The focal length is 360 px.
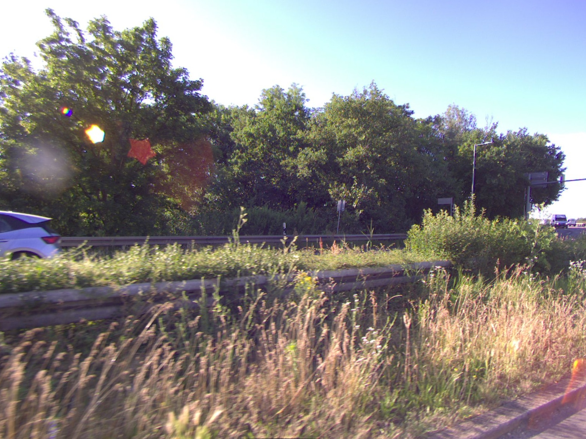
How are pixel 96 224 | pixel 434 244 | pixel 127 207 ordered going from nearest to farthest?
1. pixel 434 244
2. pixel 96 224
3. pixel 127 207

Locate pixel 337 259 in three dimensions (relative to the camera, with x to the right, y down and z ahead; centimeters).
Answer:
(58, 51, 477)

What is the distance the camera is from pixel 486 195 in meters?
37.4

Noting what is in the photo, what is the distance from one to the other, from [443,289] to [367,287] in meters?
1.06

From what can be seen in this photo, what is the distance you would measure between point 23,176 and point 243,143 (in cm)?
1657

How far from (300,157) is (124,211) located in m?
12.7

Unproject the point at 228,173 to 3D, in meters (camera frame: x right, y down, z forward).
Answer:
(-5.31, -3.59, 29.52)

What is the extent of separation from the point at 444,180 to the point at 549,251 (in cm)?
2658

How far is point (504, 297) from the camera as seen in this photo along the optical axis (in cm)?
525

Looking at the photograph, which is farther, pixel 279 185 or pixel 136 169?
pixel 279 185

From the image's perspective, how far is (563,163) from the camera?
52.9 metres

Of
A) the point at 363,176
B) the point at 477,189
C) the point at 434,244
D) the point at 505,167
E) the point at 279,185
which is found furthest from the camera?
the point at 477,189

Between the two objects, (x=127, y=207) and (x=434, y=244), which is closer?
(x=434, y=244)

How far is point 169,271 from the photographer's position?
11.9ft

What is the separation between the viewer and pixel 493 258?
6716 millimetres

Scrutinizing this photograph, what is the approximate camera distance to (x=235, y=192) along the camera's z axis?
2981 centimetres

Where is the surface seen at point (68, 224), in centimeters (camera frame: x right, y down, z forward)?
(-496, 10, 786)

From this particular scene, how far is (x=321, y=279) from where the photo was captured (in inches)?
177

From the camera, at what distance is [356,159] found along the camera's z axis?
27.2 meters

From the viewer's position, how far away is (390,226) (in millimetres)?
25358

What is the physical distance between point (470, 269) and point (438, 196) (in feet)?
81.2

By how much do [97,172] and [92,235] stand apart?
8.76 meters

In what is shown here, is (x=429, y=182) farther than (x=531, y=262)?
Yes
